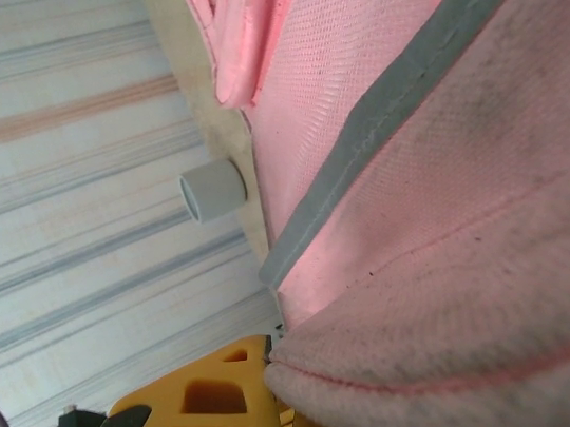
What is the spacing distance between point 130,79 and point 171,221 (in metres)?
0.255

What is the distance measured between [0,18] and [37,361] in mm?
533

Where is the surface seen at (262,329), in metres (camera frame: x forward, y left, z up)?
(0.739, 0.040, -0.205)

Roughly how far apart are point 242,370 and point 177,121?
70.4 centimetres

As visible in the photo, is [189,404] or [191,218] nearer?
[189,404]

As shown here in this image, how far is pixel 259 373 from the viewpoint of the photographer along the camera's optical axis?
73 millimetres

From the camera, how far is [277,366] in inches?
2.99

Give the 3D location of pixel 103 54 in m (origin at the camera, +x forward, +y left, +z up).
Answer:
(0.696, 0.306, 0.270)

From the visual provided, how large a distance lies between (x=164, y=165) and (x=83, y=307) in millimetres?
261

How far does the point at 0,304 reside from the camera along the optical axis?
24.05 inches

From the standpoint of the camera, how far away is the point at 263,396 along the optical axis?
0.218ft

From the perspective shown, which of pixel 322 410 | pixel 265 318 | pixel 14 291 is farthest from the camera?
pixel 265 318

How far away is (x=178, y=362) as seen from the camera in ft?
2.257

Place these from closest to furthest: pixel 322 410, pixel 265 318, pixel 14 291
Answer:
pixel 322 410, pixel 14 291, pixel 265 318

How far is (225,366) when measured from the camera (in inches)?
2.96

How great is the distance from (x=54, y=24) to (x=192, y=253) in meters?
0.439

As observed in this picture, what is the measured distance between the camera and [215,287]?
72.0cm

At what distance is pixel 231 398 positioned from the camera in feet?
0.238

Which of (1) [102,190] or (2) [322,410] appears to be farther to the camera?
(1) [102,190]

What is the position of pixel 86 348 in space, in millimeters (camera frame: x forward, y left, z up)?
(644, 307, -209)

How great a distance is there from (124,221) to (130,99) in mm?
209

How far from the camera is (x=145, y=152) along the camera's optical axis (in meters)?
0.705
